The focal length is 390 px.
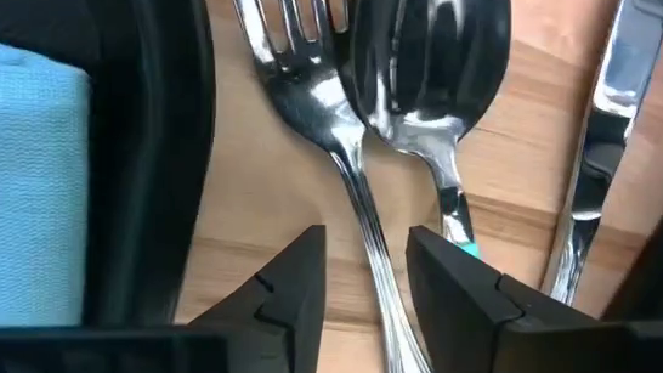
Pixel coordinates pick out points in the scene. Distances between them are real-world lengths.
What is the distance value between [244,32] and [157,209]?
0.155 ft

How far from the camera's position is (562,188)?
12.0cm

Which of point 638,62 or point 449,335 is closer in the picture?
point 449,335

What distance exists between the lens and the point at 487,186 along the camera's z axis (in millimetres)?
114

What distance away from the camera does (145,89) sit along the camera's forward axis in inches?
3.49

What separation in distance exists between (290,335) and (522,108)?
8.8 centimetres

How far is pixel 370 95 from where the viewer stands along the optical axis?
0.314 ft

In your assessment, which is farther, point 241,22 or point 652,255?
point 652,255

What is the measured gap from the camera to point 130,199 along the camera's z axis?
95 millimetres

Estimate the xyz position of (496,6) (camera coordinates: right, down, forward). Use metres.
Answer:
(0.039, -0.042, 0.091)

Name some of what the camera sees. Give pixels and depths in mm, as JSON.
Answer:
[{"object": "napkin", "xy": [12, 170], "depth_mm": 77}, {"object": "fork", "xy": [304, 84], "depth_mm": 95}, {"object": "spoon", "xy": [430, 35], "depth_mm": 91}, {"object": "knife", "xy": [608, 84], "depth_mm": 107}]

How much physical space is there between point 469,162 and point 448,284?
0.151 feet

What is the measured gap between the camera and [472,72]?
3.75 inches

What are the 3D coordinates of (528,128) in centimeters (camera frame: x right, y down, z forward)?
(5.6, -1.7, 11.1)

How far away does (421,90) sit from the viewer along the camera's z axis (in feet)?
0.32

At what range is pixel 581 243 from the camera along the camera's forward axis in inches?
4.87

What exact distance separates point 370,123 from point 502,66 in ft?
0.12
